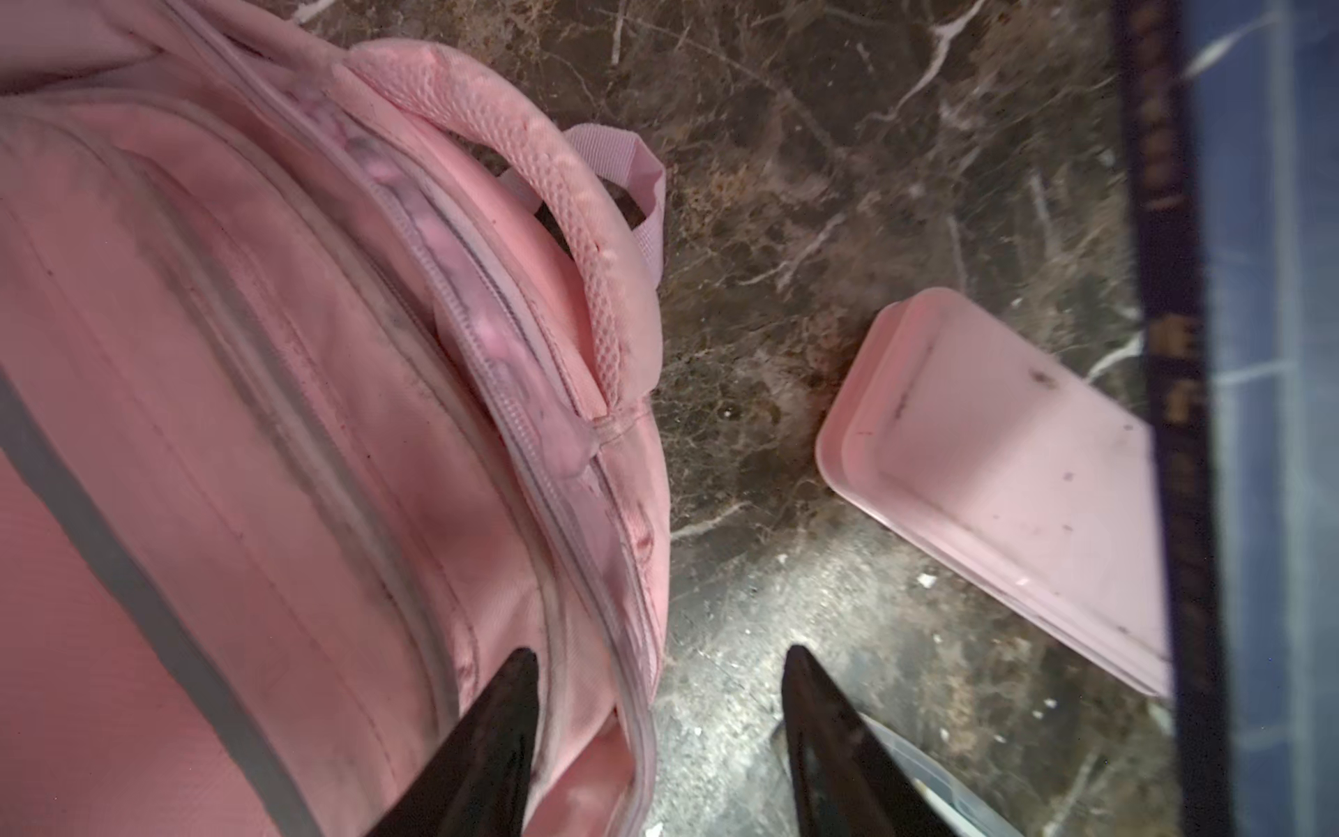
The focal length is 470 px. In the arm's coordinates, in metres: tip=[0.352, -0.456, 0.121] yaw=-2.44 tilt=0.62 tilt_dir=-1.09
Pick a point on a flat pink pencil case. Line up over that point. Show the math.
Flat pink pencil case: at (1015, 492)
Where the gripper would land: (615, 573)
Gap right in the picture ~ 0.154 m
Gap up in the picture ~ 0.029 m
Picture right, in the arm's axes = (cos(yaw), sin(yaw)) = (cos(-2.44), sin(-2.44)) = (-0.764, -0.645)
Picture up, in the arm's axes = (-sin(yaw), cos(yaw)) = (0.645, -0.764)
Move = gap right * picture right + gap up * picture up = 0.154 * (-0.764, -0.645) + 0.029 * (0.645, -0.764) = (-0.099, -0.121) m
Goal = tip + move = (0.352, -0.456) + (-0.099, -0.121) = (0.253, -0.577) m
Length of the move = sqrt((-0.099)**2 + (-0.121)**2) = 0.156 m
Lined up before moving (within 0.02 m)? 0.156 >= 0.02, so no
